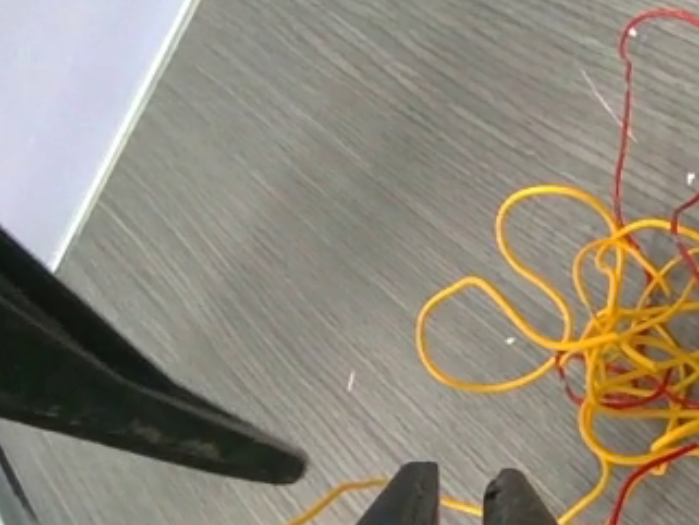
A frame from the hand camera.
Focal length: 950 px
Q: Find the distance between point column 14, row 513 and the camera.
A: 493mm.
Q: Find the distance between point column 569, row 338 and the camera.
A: 274mm.
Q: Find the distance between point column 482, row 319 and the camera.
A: 302mm.
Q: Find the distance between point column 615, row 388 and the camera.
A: 256mm.
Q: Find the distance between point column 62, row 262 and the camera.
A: 556mm.
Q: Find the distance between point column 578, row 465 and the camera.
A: 260mm.
